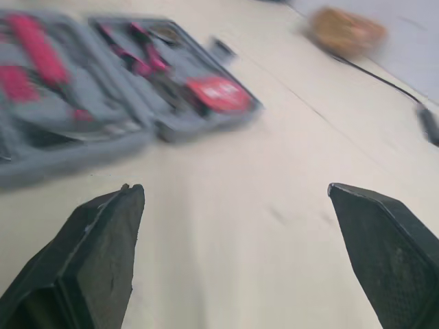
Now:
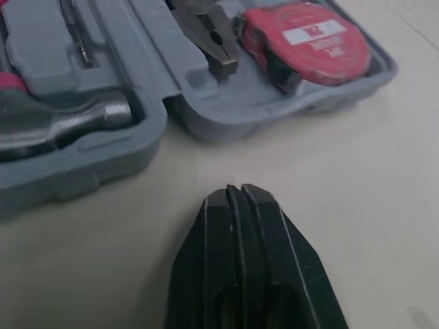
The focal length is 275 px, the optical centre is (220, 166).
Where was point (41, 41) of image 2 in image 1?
[93, 99]
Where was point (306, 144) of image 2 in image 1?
[222, 144]
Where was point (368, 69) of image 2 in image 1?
[249, 108]
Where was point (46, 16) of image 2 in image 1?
[92, 88]
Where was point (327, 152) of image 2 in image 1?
[233, 148]
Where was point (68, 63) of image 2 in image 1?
[106, 108]
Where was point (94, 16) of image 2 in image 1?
[112, 87]
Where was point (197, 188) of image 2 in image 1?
[169, 162]
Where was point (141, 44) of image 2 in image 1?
[138, 99]
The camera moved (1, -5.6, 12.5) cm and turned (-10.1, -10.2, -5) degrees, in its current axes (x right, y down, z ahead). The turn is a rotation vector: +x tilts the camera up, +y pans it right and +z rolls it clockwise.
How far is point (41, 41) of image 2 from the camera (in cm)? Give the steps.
Match in image 1: (93, 99)
Lens distortion: small
Corrected for the turn = (93, 99) rotated by (10.1, 10.2, 5) degrees = (151, 42)
Disparity in x = 151 - 41 = 110 px
Pixels from centre = 151 - 220 = -69 px
Depth = (focal length * move right - pixels from centre * move ahead) / disparity = (275 * 1 - (-69) * 12.5) / 110 = (275 - (-862.5)) / 110 = 1137.5 / 110 = 10.3 cm
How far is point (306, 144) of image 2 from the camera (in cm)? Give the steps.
Match in image 1: (222, 144)
Lens distortion: small
Corrected for the turn = (222, 144) rotated by (10.1, 10.2, 5) degrees = (277, 96)
Disparity in y = 96 - 144 = -48 px
Pixels from centre = 96 - 166 = -70 px
Depth = (focal length * move down - pixels from centre * move ahead) / disparity = (275 * (-5.6) - (-70) * 12.5) / (-48) = (-1540 - (-875)) / (-48) = -665 / (-48) = 13.9 cm
